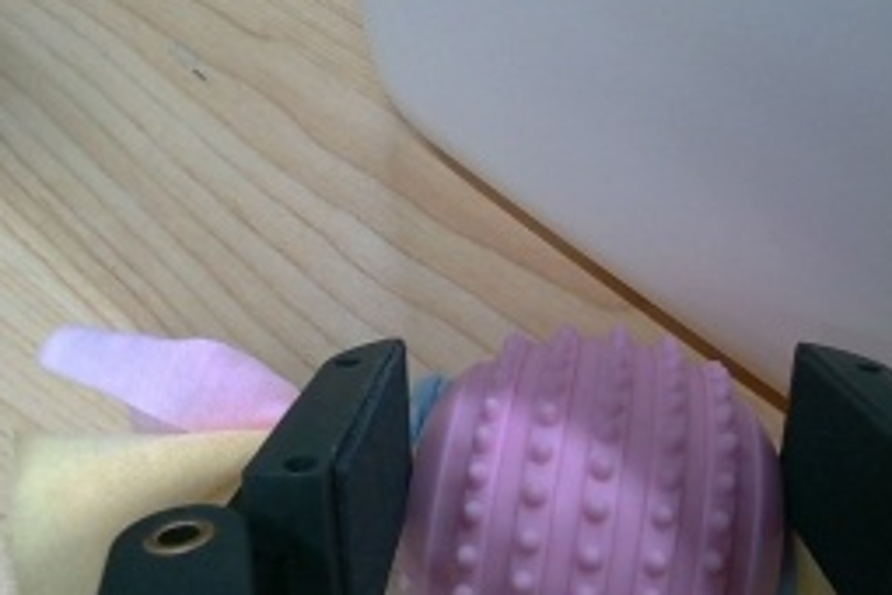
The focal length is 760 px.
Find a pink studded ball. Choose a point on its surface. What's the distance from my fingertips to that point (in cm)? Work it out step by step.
Where the fingertips would meet: at (594, 418), depth ≈ 11.2 cm
Pink studded ball: at (592, 537), depth ≈ 8.9 cm
Forward = object depth − fingertip depth = 8.9 − 11.2 = -2.3 cm
Right of the fingertips ≈ -0.2 cm
Down from the fingertips ≈ 1.3 cm
Total distance = √(forward² + right² + down²) = √((-2.3)² + (-0.2)² + 1.3²) = 2.6 cm
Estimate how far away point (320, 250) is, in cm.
17.4
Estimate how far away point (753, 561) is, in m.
0.092
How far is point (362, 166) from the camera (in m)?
0.187
